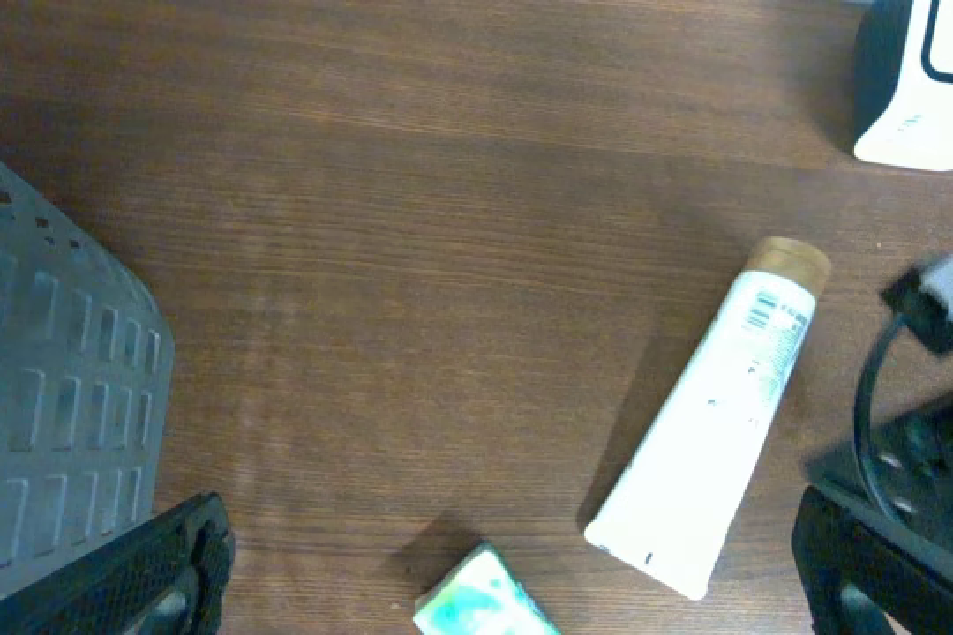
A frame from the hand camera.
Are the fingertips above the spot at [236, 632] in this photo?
yes

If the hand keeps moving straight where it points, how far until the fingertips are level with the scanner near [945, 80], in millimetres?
316

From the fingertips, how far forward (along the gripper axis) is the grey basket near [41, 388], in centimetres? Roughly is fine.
10

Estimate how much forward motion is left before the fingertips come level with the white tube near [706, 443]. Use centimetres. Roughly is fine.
19

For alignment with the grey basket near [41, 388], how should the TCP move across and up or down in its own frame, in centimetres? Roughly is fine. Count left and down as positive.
[17, 4]

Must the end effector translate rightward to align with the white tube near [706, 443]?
yes

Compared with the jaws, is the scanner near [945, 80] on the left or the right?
right

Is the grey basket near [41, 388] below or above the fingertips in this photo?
above

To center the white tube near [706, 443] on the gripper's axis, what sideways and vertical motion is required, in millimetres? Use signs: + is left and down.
[-108, 136]

